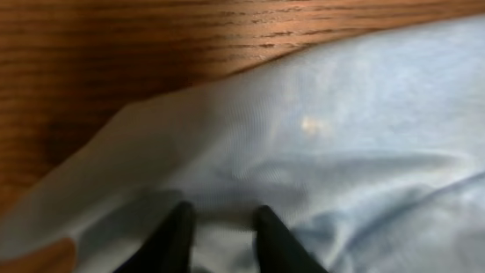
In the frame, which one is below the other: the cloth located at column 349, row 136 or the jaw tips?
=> the jaw tips
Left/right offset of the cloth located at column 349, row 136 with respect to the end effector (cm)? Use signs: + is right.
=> 4.8
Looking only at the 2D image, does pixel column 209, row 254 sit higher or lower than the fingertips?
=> lower
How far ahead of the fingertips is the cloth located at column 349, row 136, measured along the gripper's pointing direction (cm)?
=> 2.4
